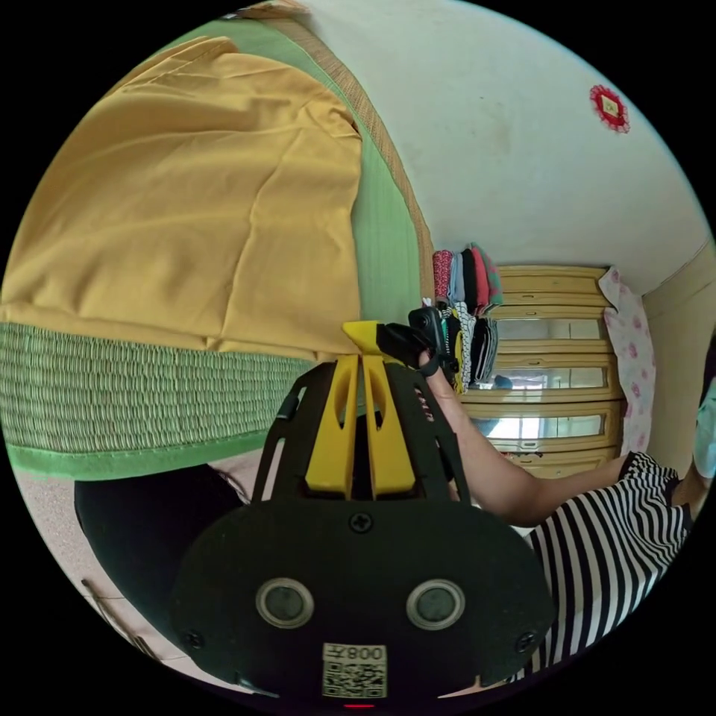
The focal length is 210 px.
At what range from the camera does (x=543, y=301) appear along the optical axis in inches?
42.28

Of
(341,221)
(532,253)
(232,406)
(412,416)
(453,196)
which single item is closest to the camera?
(412,416)

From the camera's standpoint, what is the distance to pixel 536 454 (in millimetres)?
1049

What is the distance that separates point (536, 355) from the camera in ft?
3.669

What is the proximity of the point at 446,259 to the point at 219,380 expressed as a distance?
1.261 m

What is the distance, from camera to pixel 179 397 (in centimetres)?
8.9

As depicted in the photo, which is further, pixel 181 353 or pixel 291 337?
pixel 291 337

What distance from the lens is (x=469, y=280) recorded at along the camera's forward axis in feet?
3.377

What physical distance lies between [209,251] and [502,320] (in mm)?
1573

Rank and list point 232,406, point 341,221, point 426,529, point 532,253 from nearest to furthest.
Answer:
point 426,529, point 232,406, point 341,221, point 532,253

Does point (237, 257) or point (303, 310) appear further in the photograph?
point (303, 310)

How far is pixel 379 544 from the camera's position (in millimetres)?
41

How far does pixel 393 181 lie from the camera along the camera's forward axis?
477mm

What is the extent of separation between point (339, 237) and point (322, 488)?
269 millimetres

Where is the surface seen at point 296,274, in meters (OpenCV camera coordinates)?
(-0.059, -0.084, 0.180)

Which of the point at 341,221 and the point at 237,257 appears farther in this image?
the point at 341,221

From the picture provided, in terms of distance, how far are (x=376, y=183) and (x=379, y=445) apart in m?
0.517

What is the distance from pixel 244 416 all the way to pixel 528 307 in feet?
5.373

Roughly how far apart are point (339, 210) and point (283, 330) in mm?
198

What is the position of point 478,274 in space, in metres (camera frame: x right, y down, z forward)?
(0.667, -0.510, 1.008)

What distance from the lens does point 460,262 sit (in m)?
1.046

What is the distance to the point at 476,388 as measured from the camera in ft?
4.278

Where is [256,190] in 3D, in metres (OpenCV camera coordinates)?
(-0.090, -0.151, 0.131)
